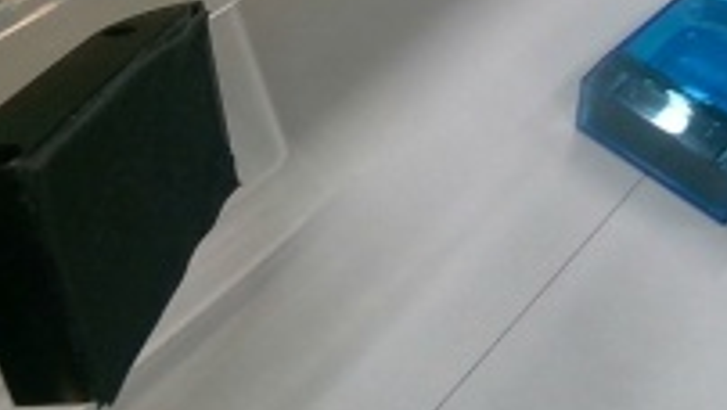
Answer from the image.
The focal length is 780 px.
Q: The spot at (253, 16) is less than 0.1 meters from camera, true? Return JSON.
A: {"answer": false}
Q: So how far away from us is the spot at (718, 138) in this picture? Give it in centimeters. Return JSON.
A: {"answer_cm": 18.2}
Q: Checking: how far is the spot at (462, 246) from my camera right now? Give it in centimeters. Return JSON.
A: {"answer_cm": 20.2}
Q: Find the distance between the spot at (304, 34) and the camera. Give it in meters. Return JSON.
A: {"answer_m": 0.250}
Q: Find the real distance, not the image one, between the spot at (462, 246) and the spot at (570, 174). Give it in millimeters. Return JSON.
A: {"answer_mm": 36}
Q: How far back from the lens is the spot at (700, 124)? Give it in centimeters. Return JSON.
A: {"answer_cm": 18.4}
